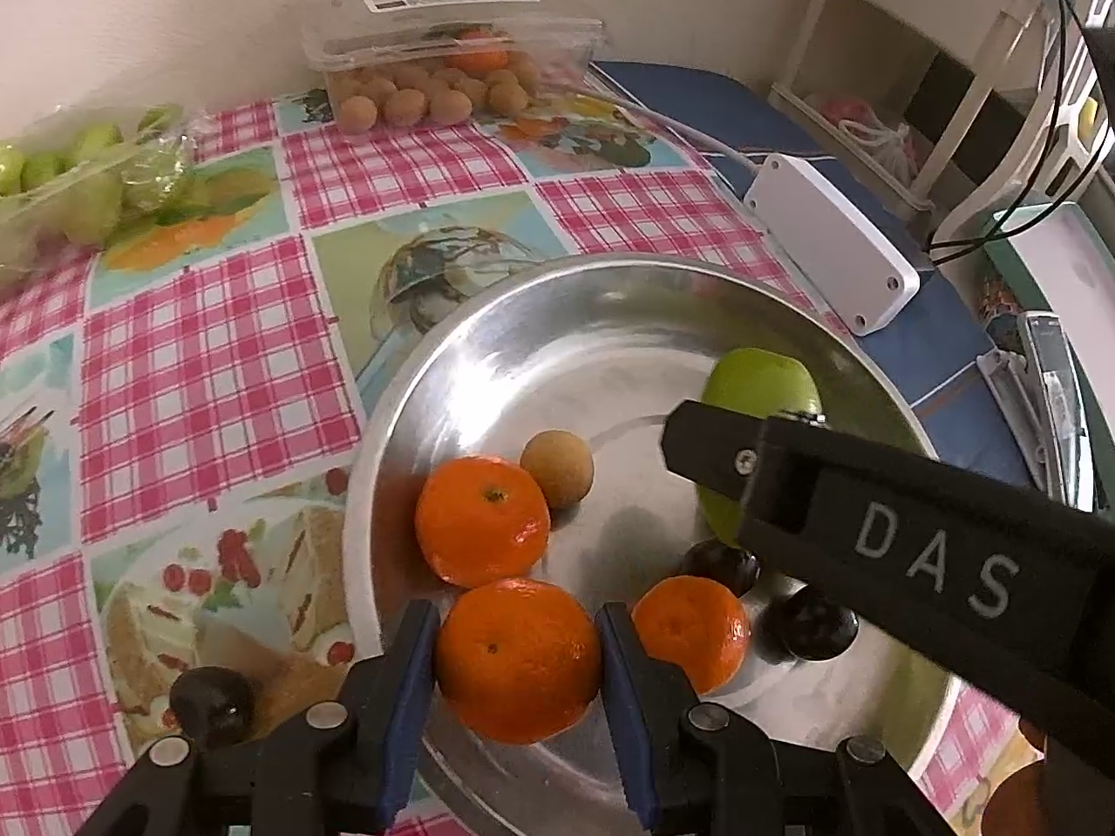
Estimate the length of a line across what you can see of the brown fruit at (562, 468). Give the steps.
True span ≈ 2.5 cm
Edge pixels: (538, 433), (583, 497)
Apparent span = √((583 − 538)² + (497 − 433)²) = 78 px
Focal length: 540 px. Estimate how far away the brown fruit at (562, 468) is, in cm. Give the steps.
Distance = focal length × true span / apparent span = 540 × 2.5 / 78 = 17.3 cm
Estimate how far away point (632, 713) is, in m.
0.079
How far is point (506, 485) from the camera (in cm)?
15.1
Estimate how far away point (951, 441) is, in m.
0.227
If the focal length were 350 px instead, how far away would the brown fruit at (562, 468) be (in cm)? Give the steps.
Distance = focal length × true span / apparent span = 350 × 2.5 / 78 = 11.2 cm
